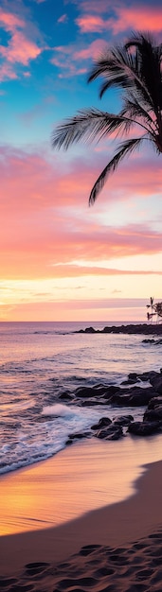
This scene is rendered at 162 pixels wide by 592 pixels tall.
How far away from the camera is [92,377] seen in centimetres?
2489

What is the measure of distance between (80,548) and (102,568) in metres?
0.70

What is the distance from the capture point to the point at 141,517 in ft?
17.4

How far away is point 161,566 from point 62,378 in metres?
21.2

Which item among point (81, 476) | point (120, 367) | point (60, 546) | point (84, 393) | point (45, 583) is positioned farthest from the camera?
point (120, 367)

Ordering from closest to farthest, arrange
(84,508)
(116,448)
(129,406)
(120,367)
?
1. (84,508)
2. (116,448)
3. (129,406)
4. (120,367)

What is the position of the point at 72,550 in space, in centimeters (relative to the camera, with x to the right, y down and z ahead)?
(-8, 245, 441)

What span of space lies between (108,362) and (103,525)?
97.6 feet

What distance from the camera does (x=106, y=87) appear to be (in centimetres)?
1113

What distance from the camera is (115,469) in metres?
7.69

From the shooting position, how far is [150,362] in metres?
35.4

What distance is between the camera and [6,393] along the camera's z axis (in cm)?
1855

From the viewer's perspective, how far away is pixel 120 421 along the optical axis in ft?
39.1

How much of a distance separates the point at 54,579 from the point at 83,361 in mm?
31697

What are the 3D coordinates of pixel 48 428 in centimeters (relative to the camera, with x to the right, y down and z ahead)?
(-84, 346, 1192)

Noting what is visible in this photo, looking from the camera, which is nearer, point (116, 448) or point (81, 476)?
point (81, 476)

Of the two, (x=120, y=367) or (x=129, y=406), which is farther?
(x=120, y=367)

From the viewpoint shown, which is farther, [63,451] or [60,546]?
[63,451]

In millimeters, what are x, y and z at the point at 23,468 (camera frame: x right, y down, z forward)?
(-1024, 3065, 8141)

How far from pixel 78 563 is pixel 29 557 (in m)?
0.55

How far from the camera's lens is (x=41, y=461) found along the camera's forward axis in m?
8.68

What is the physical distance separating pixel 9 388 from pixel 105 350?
2869 cm

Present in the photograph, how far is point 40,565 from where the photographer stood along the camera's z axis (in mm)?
4125
